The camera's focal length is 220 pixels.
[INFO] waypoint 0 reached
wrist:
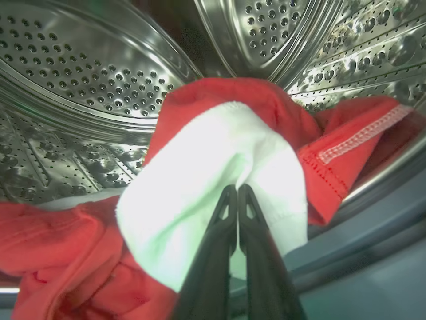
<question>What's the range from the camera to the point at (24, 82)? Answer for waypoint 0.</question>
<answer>Around 30.4 cm.</answer>
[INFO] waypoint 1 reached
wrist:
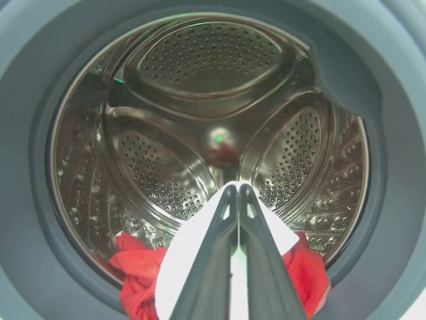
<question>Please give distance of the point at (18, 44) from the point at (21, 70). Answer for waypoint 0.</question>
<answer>3.1 cm</answer>
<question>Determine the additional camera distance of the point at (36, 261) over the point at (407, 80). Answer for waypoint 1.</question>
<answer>Roughly 7.2 cm.</answer>
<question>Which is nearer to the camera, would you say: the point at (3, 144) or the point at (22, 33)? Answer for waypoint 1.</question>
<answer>The point at (22, 33) is the nearer one.</answer>
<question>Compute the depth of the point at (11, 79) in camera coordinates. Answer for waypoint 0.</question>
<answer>It's roughly 29.9 cm from the lens.</answer>
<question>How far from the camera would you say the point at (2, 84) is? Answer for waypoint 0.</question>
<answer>30.2 cm, roughly.</answer>
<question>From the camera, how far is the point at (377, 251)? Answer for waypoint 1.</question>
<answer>It's about 15.2 cm away.</answer>
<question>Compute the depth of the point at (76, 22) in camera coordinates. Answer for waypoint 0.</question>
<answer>Looks like 26.6 cm.</answer>
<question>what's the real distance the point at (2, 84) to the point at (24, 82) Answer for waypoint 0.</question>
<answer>Looks like 2.9 cm.</answer>
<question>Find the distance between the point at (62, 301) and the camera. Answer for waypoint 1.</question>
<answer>That's 17.1 cm.</answer>
